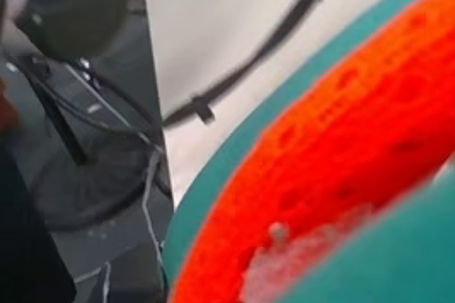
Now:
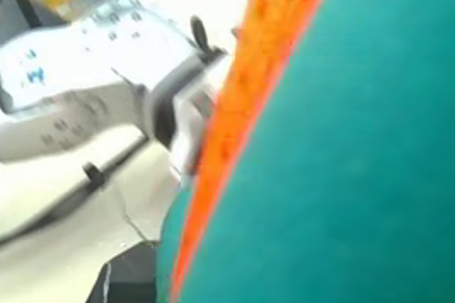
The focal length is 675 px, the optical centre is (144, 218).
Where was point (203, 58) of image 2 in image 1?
out of view
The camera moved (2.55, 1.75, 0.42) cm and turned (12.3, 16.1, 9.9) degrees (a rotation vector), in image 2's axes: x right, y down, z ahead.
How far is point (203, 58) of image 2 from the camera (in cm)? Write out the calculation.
Match in image 1: out of view, so can't triangulate
Estimated depth ≈ 34.2 cm
